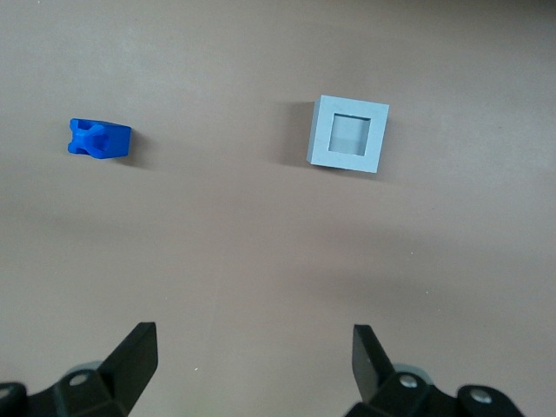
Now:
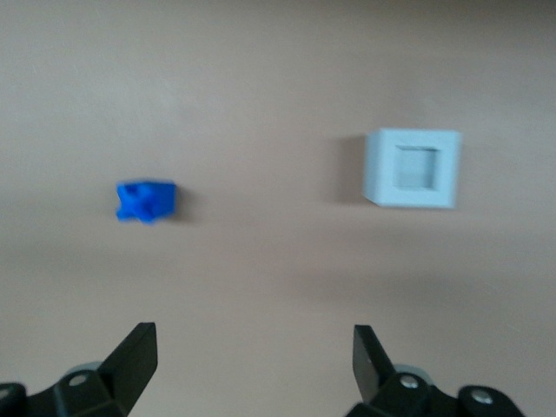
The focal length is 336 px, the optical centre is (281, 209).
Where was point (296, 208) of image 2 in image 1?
[243, 163]
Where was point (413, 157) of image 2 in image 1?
[349, 125]
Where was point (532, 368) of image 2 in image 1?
[437, 329]
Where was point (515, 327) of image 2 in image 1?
[427, 291]
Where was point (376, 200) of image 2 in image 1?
[312, 160]
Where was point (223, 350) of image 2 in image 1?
[164, 289]
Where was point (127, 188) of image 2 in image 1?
[81, 123]
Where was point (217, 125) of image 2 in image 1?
[175, 76]
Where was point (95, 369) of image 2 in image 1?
on the gripper
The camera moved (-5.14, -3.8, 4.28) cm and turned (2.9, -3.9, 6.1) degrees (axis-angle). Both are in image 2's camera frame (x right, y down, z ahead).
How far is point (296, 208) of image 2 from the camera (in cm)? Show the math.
Same point in image 1: (243, 163)
Lens distortion: small
Corrected for the turn = (243, 163) rotated by (-2.9, 3.9, -6.1) degrees = (262, 183)
Shift in x = 262 − 296 = -34 px
Pixels from centre = 262 − 281 = -19 px
Depth = (focal length × move right − pixels from centre × move ahead) ÷ shift = (336 × (-5.14) − (-19) × 4.28) ÷ (-34) = (-1727.04 − (-81.32)) ÷ (-34) = -1645.72 ÷ (-34) = 48.4 cm
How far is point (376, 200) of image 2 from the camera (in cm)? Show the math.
Same point in image 1: (312, 160)
Lens distortion: small
Corrected for the turn = (312, 160) rotated by (-2.9, 3.9, -6.1) degrees = (330, 173)
Shift in x = 330 − 376 = -46 px
Pixels from centre = 330 − 281 = 49 px
Depth = (focal length × move right − pixels from centre × move ahead) ÷ shift = (336 × (-5.14) − 49 × 4.28) ÷ (-46) = (-1727.04 − 209.72) ÷ (-46) = -1936.76 ÷ (-46) = 42.1 cm
